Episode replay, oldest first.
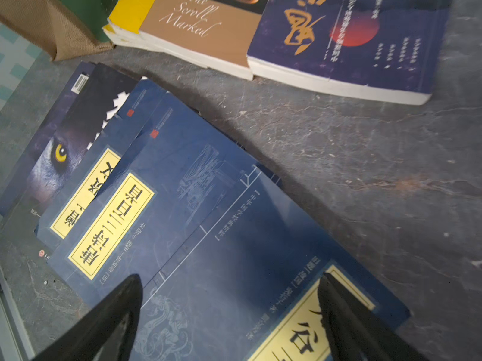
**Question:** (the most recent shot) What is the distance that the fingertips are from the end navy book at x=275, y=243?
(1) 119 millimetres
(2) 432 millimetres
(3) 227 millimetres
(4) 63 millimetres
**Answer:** (4) 63 millimetres

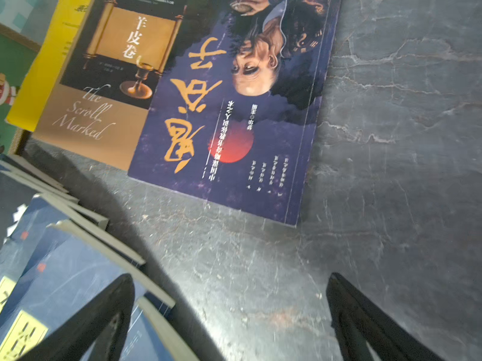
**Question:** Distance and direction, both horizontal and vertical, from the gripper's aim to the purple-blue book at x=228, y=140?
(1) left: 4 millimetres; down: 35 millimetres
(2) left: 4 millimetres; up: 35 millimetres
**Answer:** (2) left: 4 millimetres; up: 35 millimetres

